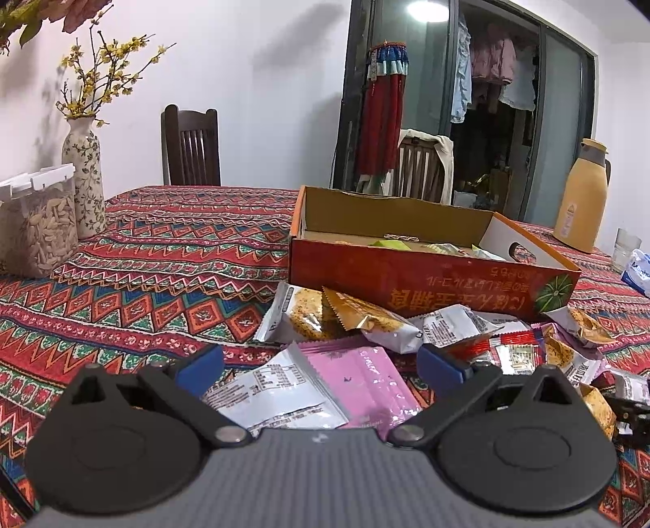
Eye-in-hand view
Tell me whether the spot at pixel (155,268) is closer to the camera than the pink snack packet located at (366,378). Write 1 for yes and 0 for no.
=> 0
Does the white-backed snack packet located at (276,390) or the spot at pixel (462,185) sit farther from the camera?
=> the spot at pixel (462,185)
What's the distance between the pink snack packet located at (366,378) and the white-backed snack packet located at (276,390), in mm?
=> 56 mm
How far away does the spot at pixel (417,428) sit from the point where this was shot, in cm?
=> 6.2 cm
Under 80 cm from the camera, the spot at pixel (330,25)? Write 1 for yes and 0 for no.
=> 0
